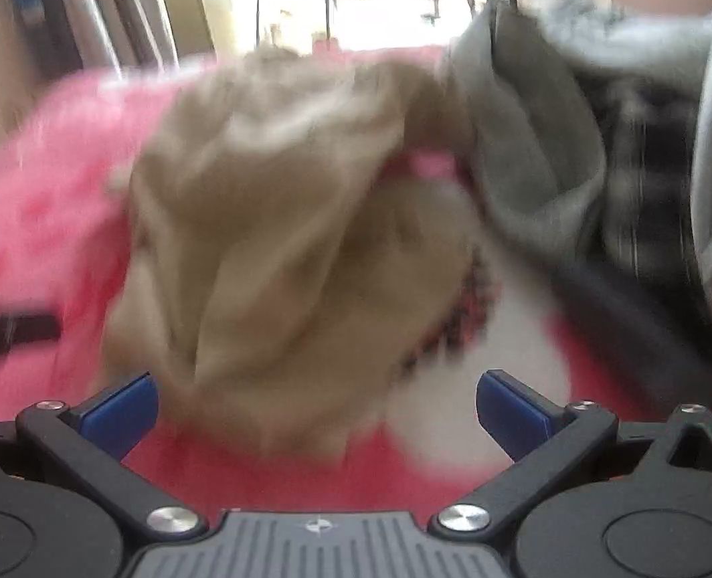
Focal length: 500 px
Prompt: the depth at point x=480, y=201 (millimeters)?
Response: About 364 millimeters.

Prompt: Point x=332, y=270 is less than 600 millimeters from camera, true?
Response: Yes

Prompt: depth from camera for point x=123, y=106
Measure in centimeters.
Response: That's 59 centimeters.

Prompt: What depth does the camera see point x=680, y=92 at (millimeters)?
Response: 247 millimeters or so.

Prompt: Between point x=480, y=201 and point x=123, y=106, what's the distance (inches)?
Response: Estimated: 20 inches.

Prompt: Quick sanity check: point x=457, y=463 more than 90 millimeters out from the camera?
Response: Yes

